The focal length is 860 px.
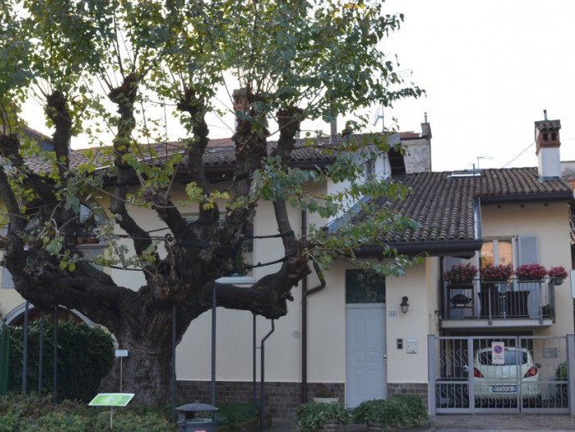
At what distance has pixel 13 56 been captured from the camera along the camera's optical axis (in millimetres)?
11562

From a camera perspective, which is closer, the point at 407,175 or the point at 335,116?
the point at 335,116

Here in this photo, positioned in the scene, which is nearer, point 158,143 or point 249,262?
point 158,143

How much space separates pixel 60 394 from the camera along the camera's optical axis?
16.7 metres

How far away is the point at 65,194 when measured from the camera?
12.1 meters

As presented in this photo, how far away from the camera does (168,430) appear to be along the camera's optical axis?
10.0 m

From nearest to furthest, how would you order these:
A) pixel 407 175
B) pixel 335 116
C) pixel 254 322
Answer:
1. pixel 335 116
2. pixel 254 322
3. pixel 407 175

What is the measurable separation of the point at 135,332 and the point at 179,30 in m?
4.57

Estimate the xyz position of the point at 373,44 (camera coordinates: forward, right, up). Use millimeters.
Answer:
(12865, 1286, 2561)

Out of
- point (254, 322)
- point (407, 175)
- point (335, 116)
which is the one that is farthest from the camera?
point (407, 175)

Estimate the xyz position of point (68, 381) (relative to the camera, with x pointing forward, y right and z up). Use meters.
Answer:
(16.98, -4.36, -3.28)

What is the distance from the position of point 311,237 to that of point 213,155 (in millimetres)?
6626

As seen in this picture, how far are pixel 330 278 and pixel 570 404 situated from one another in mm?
5151

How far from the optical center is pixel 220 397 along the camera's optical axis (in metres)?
17.7

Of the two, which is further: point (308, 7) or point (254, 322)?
point (254, 322)

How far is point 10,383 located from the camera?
16281 mm

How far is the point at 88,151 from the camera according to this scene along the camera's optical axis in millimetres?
12987

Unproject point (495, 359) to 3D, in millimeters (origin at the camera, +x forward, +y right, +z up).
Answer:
(16907, 4078, -2818)

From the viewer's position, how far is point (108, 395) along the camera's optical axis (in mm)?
9884

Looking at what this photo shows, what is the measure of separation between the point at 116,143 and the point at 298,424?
5.40 metres

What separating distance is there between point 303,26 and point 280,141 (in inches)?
75.3

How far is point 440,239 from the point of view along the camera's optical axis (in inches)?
653

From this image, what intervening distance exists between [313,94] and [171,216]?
2727 millimetres
